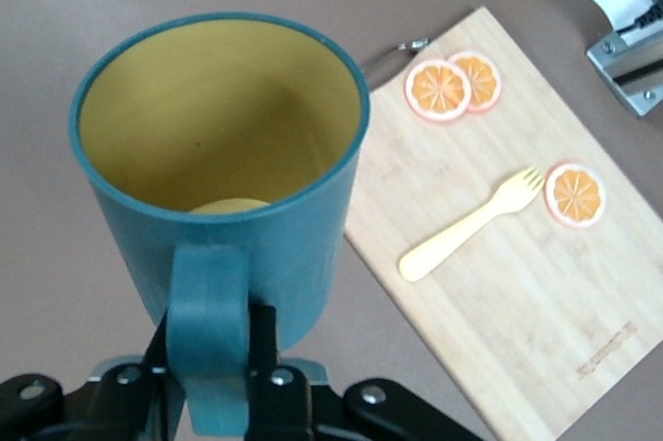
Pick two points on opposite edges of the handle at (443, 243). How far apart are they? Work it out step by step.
True size ≈ 10.1 cm
Edge pixels: (402, 274), (492, 206)
Apparent size = √((492 - 402)² + (274 - 206)²) = 113 px
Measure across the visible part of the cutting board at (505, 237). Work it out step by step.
True size ≈ 32.2 cm
Edge pixels: (384, 86), (618, 378)
Apparent size = √((618 - 384)² + (378 - 86)²) = 374 px
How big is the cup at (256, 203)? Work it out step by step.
True size ≈ 10.6 cm
Edge pixels: (177, 19), (310, 327)
Apparent size = √((310 - 177)² + (327 - 19)²) = 335 px
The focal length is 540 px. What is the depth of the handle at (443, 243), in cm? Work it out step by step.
Distance = focal length × true size / apparent size = 540 × 10.1 / 113 = 48.3 cm
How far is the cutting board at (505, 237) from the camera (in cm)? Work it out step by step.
Distance = focal length × true size / apparent size = 540 × 32.2 / 374 = 46.5 cm
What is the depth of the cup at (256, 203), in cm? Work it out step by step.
Distance = focal length × true size / apparent size = 540 × 10.6 / 335 = 17.1 cm
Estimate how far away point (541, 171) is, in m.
0.482
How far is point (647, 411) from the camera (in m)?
0.464
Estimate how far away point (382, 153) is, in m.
0.473
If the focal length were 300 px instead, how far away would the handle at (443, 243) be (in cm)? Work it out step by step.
Distance = focal length × true size / apparent size = 300 × 10.1 / 113 = 26.8 cm
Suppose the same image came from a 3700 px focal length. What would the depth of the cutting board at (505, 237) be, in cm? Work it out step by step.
Distance = focal length × true size / apparent size = 3700 × 32.2 / 374 = 318.6 cm
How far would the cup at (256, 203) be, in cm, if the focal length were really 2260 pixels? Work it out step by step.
Distance = focal length × true size / apparent size = 2260 × 10.6 / 335 = 71.5 cm
